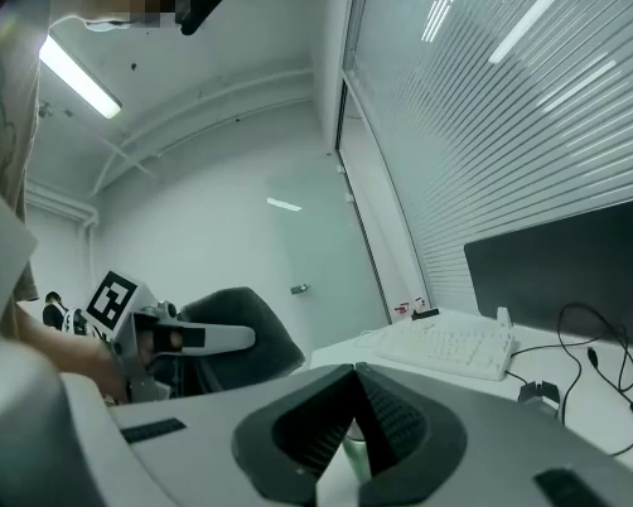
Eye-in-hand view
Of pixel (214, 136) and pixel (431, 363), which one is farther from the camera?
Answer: pixel (214, 136)
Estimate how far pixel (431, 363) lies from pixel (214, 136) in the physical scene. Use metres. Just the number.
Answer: 3.108
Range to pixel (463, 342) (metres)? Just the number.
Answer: 0.338
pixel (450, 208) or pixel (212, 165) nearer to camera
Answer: pixel (450, 208)
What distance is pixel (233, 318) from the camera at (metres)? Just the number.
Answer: 0.200
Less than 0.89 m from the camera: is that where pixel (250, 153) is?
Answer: No
